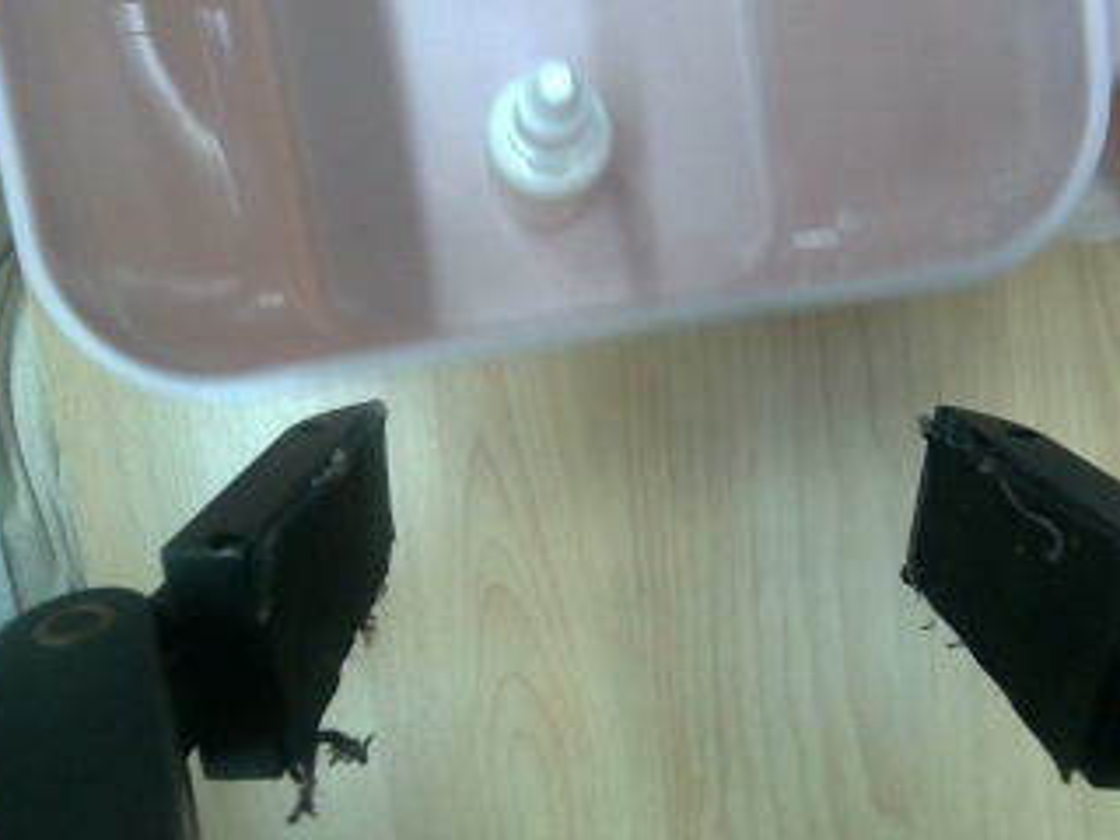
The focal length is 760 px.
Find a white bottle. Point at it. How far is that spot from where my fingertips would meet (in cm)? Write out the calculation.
Where the fingertips would meet: at (636, 463), depth: about 11.2 cm
White bottle: at (547, 113), depth: about 22.7 cm
Ahead = object depth - fingertip depth = 22.7 - 11.2 = 11.5 cm
Right of the fingertips: about -1.7 cm
Down from the fingertips: about -9.8 cm
Total distance = sqrt(ahead^2 + right^2 + down^2) = sqrt(11.5^2 + (-1.7)^2 + (-9.8)^2) = 15.2 cm
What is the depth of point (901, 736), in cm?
26.1
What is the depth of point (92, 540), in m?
0.23
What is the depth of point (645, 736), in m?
0.25
